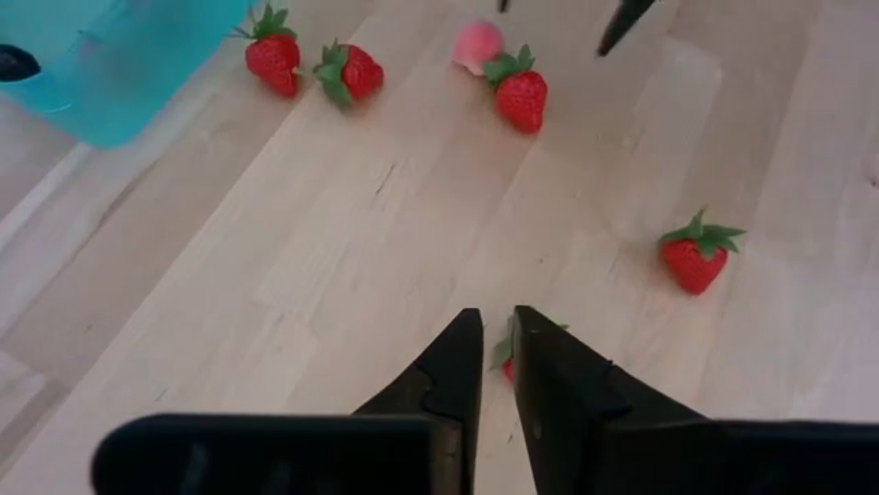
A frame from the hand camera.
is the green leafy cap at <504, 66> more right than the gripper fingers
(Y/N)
Y

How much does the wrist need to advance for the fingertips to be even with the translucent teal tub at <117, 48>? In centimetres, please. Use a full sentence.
Looking down the gripper's axis, the fingertips are behind the translucent teal tub by 15.0 cm.

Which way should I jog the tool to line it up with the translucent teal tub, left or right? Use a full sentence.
Horizontally, the translucent teal tub is offset from the gripper to the left.

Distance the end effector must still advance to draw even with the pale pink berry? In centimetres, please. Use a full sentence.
The along-axis distance from the fingertips to the pale pink berry works out to 20.9 cm.

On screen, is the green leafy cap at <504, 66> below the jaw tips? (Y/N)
N.

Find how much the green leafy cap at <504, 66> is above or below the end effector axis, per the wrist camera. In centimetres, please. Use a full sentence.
Relative to where the jaws point in the wrist view, the green leafy cap at <504, 66> is 7.0 cm up.

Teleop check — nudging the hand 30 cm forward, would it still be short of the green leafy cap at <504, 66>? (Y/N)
N

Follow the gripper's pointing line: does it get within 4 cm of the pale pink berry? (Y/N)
N

